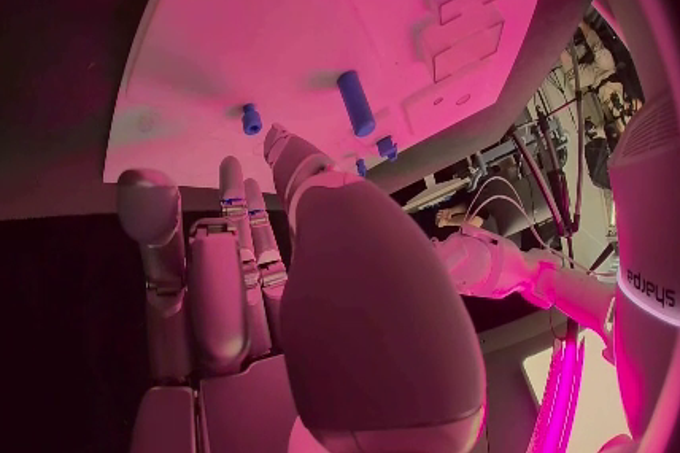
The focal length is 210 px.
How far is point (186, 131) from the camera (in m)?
0.15
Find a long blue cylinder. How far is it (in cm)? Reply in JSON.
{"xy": [353, 92], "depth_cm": 13.9}
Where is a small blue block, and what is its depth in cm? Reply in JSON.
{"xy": [251, 123], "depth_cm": 13.7}
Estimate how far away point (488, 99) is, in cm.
25.3
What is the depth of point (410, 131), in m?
0.28
